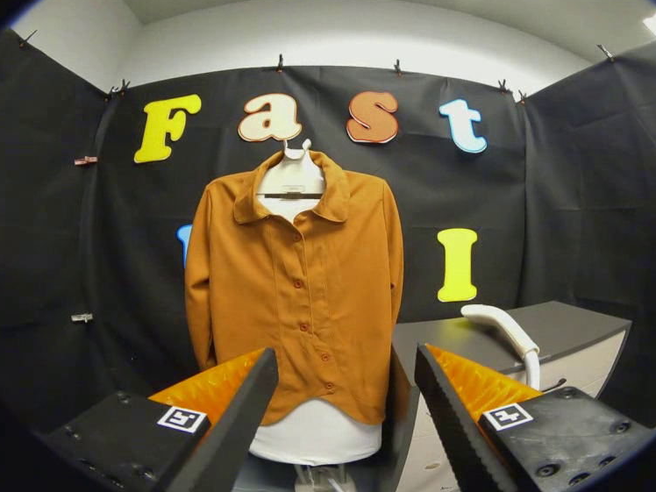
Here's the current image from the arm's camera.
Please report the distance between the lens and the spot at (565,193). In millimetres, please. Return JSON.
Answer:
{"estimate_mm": 849}
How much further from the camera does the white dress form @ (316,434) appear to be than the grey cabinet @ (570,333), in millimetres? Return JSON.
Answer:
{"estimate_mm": 109}
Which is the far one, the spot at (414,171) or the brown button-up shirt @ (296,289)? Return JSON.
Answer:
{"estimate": "spot at (414,171)"}
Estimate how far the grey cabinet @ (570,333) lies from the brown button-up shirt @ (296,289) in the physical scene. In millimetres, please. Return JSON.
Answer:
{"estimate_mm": 581}
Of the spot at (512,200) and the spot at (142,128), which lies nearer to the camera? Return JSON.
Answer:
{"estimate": "spot at (142,128)"}
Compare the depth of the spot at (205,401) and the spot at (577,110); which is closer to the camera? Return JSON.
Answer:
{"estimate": "spot at (205,401)"}
